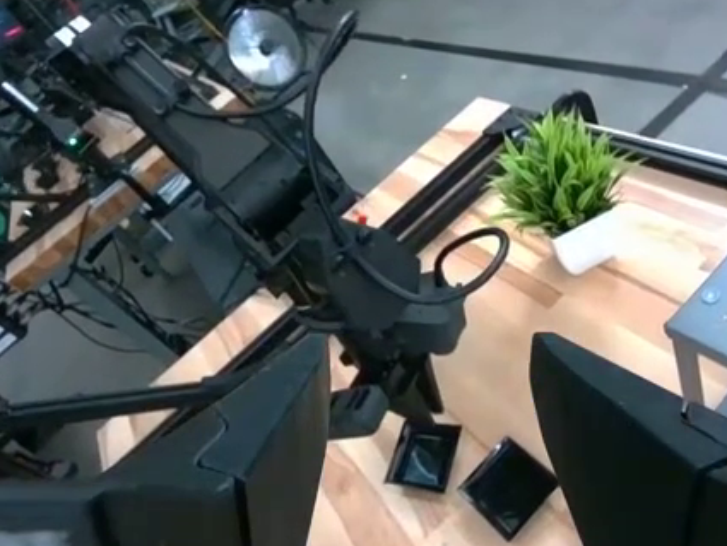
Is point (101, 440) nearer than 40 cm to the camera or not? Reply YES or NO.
NO
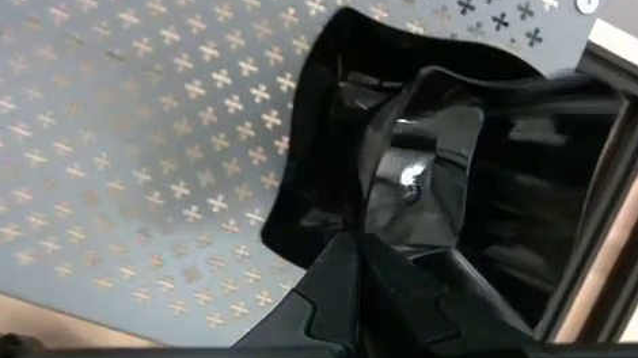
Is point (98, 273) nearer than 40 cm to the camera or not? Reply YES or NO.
YES
